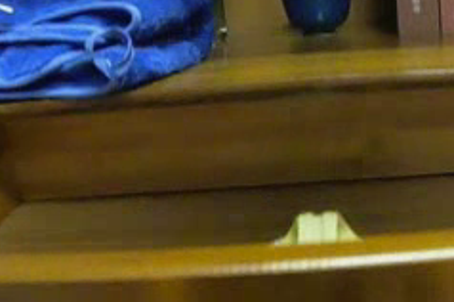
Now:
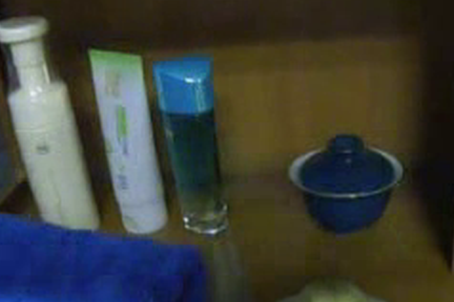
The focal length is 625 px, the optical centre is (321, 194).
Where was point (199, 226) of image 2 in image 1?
hidden
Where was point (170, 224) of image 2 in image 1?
hidden
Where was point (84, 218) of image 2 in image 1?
hidden
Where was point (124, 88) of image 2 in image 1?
out of view
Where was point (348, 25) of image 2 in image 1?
out of view
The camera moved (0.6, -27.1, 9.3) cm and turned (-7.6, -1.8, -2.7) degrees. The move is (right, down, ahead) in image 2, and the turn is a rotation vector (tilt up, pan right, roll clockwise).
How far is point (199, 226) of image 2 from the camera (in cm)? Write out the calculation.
Match in image 1: hidden, so can't triangulate
Depth ~ 44.8 cm
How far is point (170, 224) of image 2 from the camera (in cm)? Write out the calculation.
Match in image 1: hidden, so can't triangulate
Depth ~ 46.1 cm
